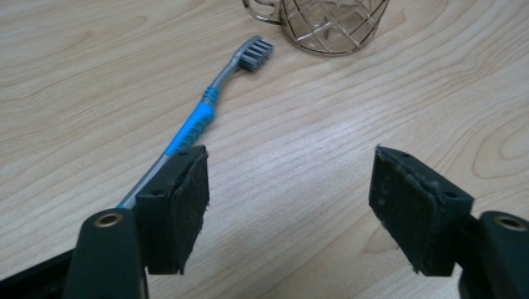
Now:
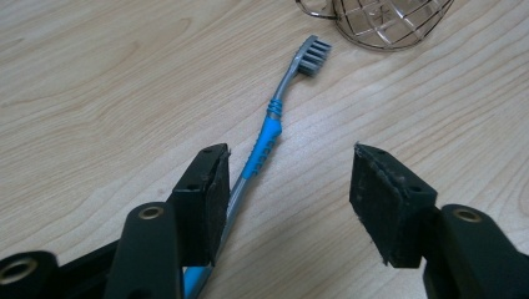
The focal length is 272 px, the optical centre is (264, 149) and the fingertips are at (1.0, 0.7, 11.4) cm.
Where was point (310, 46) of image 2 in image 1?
[252, 44]
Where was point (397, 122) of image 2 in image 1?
[329, 116]
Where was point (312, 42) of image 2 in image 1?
[255, 41]
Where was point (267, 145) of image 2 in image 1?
[195, 126]
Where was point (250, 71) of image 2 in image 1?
[195, 64]
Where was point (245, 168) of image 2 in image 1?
[169, 146]
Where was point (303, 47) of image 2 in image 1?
[246, 44]
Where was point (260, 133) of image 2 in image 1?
[191, 115]
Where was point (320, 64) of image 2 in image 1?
[260, 60]
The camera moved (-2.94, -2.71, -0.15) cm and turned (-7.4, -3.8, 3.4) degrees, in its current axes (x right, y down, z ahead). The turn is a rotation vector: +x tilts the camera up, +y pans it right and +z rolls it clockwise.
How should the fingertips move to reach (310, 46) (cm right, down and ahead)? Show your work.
In image 1: (252, 44)
Lens distortion: small
With the camera's turn undone = (252, 44) rotated by (7.4, 3.8, -3.4) degrees = (262, 2)
Shift in x = 262 - 310 = -48 px
Pixels from centre = 262 - 264 = -2 px
Depth = (focal length * move right - pixels from centre * move ahead) / shift = (272 * (-2.94) - (-2) * (-0.15)) / (-48) = (-799.68 - 0.3) / (-48) = -799.98 / (-48) = 16.7 cm
Right of the camera = (x - centre x) * depth / focal length = (310 - 264) * 16.7 / 272 = 2.8 cm
Down from the camera = (y - centre y) * depth / focal length = (46 - 149) * 16.7 / 272 = -6.3 cm
Offset = (right, down, depth) - fingertips = (2.8, -6.3, 16.7) - (1.0, 0.7, 11.4) = (1.8, -7.0, 5.3) cm
Would closing now pinch that exact spot? no
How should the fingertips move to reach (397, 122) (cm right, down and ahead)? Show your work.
In image 1: (329, 116)
Lens distortion: small
With the camera's turn undone = (329, 116) rotated by (7.4, 3.8, -3.4) degrees = (347, 74)
Shift in x = 347 - 397 = -50 px
Pixels from centre = 347 - 264 = 83 px
Depth = (focal length * move right - pixels from centre * move ahead) / shift = (272 * (-2.94) - 83 * (-0.15)) / (-50) = (-799.68 - (-12.45)) / (-50) = -787.23 / (-50) = 15.7 cm
Right of the camera = (x - centre x) * depth / focal length = (397 - 264) * 15.7 / 272 = 7.7 cm
Down from the camera = (y - centre y) * depth / focal length = (122 - 149) * 15.7 / 272 = -1.6 cm
Offset = (right, down, depth) - fingertips = (7.7, -1.6, 15.7) - (1.0, 0.7, 11.4) = (6.7, -2.3, 4.3) cm
Would closing now pinch that exact spot? no
